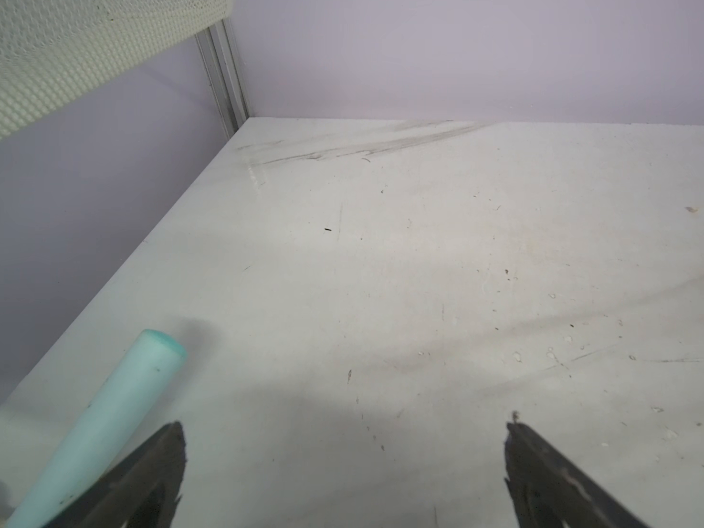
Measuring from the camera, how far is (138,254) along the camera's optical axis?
26.5cm

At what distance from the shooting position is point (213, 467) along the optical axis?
158 millimetres

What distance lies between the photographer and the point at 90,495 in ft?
0.22

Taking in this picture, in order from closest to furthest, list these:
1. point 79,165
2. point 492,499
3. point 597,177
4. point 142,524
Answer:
point 142,524 < point 492,499 < point 79,165 < point 597,177

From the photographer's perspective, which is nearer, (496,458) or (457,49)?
(496,458)

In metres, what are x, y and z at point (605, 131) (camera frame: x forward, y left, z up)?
(0.334, -0.262, 0.129)

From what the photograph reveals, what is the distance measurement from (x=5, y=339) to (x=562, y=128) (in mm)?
510

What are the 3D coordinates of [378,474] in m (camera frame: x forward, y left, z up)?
(0.151, -0.012, -0.091)

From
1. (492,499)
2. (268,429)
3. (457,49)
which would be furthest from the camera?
(457,49)

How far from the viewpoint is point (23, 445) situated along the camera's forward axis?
17.1 centimetres

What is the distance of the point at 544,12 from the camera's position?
31.5cm

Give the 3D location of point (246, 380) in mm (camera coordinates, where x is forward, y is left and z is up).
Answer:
(185, 61, -63)

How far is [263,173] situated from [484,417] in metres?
0.28

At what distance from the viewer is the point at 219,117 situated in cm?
42.1

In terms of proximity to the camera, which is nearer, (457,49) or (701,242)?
(701,242)

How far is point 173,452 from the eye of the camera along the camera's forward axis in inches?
3.41

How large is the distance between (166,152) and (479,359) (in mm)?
351

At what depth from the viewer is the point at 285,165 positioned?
1.107 feet

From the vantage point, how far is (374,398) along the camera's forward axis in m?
0.17

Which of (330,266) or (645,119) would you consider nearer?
(330,266)

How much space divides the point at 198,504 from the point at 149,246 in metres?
0.20

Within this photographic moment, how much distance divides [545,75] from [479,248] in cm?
24.2

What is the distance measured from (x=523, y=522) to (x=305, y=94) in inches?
17.52
